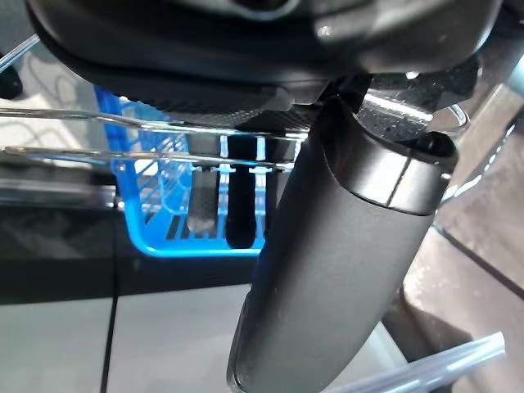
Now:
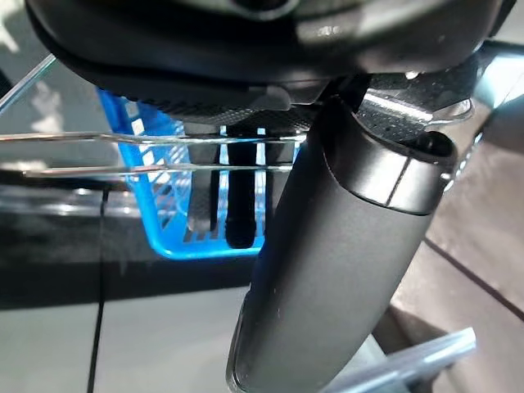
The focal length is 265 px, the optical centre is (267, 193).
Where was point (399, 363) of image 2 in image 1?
[422, 370]
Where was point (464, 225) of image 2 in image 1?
[492, 223]
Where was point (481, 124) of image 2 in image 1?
[514, 114]
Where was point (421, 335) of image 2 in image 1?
[440, 335]
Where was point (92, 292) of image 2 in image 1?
[105, 287]
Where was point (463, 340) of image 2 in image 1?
[490, 345]
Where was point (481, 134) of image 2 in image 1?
[513, 126]
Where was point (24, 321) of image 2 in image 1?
[40, 314]
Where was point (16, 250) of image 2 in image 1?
[30, 245]
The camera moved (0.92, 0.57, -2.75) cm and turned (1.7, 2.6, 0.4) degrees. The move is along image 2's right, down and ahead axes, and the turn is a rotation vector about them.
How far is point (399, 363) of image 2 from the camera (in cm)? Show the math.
Same point in image 1: (422, 370)
Lens distortion: small
With the camera's turn undone = (422, 370) rotated by (-1.7, -2.6, -0.4) degrees = (410, 376)
Shift in y = 376 - 363 = 13 px
Pixels from centre = 376 - 193 = 183 px
Depth = (focal length × move down - pixels from centre × move ahead) / shift = (265 × 0.57 - 183 × (-2.75)) / 13 = (151.05 - (-503.25)) / 13 = 654.3 / 13 = 50.3 cm
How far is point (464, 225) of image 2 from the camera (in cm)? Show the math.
Same point in image 1: (492, 223)
Lens distortion: small
With the camera's turn undone = (492, 223) rotated by (-1.7, -2.6, -0.4) degrees = (473, 228)
Shift in x = 473 - 464 = 9 px, too small to triangulate
Depth ≈ 81.6 cm
